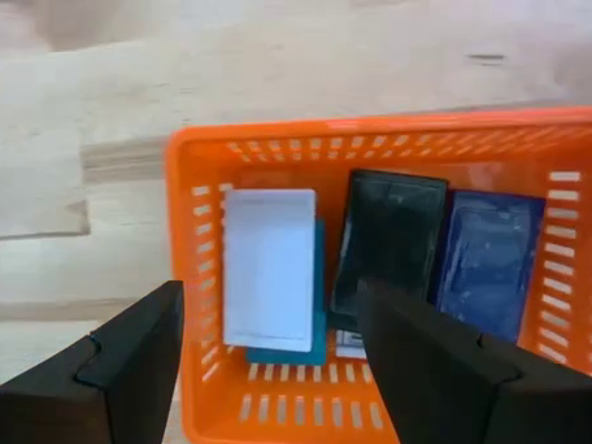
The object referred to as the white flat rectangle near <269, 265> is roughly 6.1 centimetres long.
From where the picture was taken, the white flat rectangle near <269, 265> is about 16.3 centimetres away.
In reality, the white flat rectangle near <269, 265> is 3.4 centimetres wide.
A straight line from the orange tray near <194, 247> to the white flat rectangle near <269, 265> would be 3.1 centimetres long.
